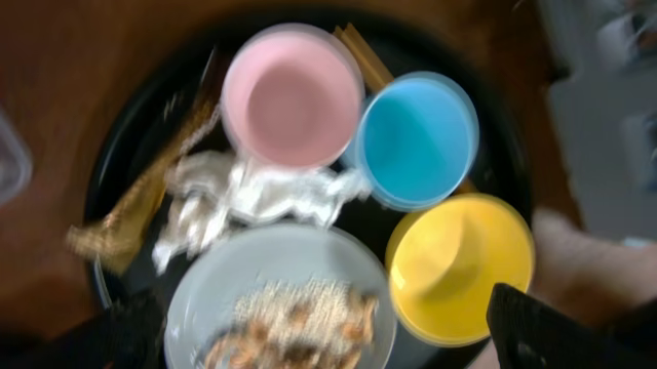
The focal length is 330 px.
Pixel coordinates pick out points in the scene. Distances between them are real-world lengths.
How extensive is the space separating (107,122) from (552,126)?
15.04 inches

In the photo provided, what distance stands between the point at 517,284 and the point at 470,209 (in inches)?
2.81

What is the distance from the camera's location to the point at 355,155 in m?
0.191

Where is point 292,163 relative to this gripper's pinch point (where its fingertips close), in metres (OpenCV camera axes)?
(-0.021, -0.046, 0.099)

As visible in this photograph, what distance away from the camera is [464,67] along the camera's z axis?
269mm

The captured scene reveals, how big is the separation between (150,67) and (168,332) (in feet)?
0.669

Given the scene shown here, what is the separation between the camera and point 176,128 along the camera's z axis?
25.4 cm

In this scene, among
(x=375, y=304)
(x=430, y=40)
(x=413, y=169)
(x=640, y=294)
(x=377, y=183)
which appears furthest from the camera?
(x=640, y=294)

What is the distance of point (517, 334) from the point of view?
8.1 cm

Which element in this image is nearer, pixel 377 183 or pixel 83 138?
pixel 377 183

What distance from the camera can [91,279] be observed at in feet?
0.797

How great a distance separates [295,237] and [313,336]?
88 mm

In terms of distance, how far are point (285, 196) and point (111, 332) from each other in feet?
0.574

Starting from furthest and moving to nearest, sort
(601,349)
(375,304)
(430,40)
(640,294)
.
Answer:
(640,294), (375,304), (430,40), (601,349)

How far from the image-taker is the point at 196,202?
0.238 metres

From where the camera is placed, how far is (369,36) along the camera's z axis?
262 mm

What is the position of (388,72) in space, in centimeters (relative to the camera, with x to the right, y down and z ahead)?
(4.8, -9.3, 27.3)

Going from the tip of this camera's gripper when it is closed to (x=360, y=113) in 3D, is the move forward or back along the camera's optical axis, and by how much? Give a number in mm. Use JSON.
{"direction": "forward", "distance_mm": 90}

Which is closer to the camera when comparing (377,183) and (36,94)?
(377,183)

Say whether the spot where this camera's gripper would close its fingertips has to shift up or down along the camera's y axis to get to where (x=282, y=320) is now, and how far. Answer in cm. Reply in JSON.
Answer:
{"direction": "down", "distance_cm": 7.9}

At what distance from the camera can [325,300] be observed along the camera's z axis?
285mm

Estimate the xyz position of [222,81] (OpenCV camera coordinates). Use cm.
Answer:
(-7.3, -7.0, 22.4)

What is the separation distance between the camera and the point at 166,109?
250mm

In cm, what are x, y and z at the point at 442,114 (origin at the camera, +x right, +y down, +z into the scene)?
(7.3, -4.6, 21.4)

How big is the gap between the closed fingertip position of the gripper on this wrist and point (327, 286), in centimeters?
19.8

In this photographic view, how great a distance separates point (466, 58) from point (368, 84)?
0.094 m

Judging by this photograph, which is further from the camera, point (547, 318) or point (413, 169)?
point (413, 169)
